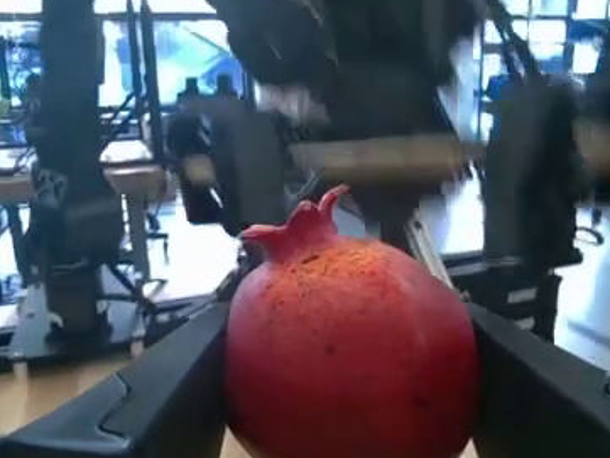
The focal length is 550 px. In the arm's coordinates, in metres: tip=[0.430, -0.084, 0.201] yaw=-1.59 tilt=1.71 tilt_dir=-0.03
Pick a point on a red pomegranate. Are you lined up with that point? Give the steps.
Red pomegranate: pixel (348, 370)
Spot straight below the gripper: (351, 329)
Offset right in the picture: about -0.002 m
Offset up in the picture: about -0.028 m
Picture right, in the arm's axes = (cos(yaw), sin(yaw)) = (cos(-1.59), sin(-1.59)) = (-0.019, -1.000)
Picture up, in the arm's axes = (-sin(yaw), cos(yaw)) = (1.000, -0.019)
Move = offset right * picture right + offset up * picture up = -0.002 * (-0.019, -1.000) + (-0.028) * (1.000, -0.019) = (-0.028, 0.003) m
New position = tip + move = (0.430, -0.084) + (-0.028, 0.003) = (0.402, -0.081) m
Length of the move = sqrt((-0.028)^2 + 0.003^2) = 0.028 m
Lined up (within 0.02 m)? 0.028 >= 0.02, so no
